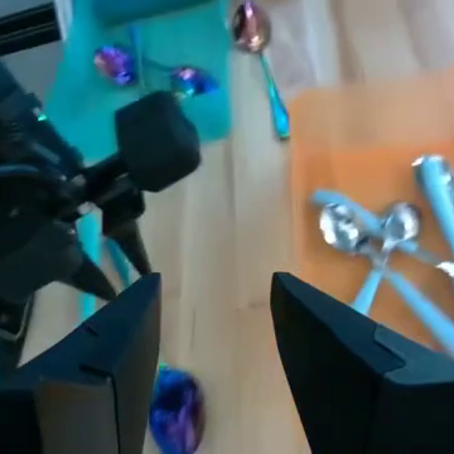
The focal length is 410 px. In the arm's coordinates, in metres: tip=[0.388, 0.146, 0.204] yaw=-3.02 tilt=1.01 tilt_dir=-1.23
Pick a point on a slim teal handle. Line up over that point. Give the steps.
Slim teal handle: at (363, 300)
Going straight down, the gripper lands at: (305, 425)
Error right in the picture ~ 0.052 m
Error up in the picture ~ 0.074 m
Picture right, in the arm's axes = (cos(yaw), sin(yaw)) = (cos(-3.02), sin(-3.02)) = (-0.993, -0.121)
Picture up, in the arm's axes = (-sin(yaw), cos(yaw)) = (0.121, -0.993)
Move = error right * picture right + error up * picture up = 0.052 * (-0.993, -0.121) + 0.074 * (0.121, -0.993) = (-0.043, -0.080) m
New position = tip + move = (0.388, 0.146) + (-0.043, -0.080) = (0.345, 0.066) m
Distance to move = sqrt((-0.043)**2 + (-0.080)**2) = 0.091 m
Lined up to begin with (within 0.02 m)? 0.091 >= 0.02, so no
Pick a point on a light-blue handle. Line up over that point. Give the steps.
Light-blue handle: at (431, 172)
Going straight down, the gripper lands at: (305, 425)
Error right in the picture ~ 0.123 m
Error up in the picture ~ 0.165 m
Picture right, in the arm's axes = (cos(yaw), sin(yaw)) = (cos(-3.02), sin(-3.02)) = (-0.993, -0.121)
Picture up, in the arm's axes = (-sin(yaw), cos(yaw)) = (0.121, -0.993)
Move = error right * picture right + error up * picture up = 0.123 * (-0.993, -0.121) + 0.165 * (0.121, -0.993) = (-0.102, -0.179) m
New position = tip + move = (0.388, 0.146) + (-0.102, -0.179) = (0.286, -0.033) m
Distance to move = sqrt((-0.102)**2 + (-0.179)**2) = 0.206 m
Lined up to begin with (within 0.02 m)? 0.206 >= 0.02, so no
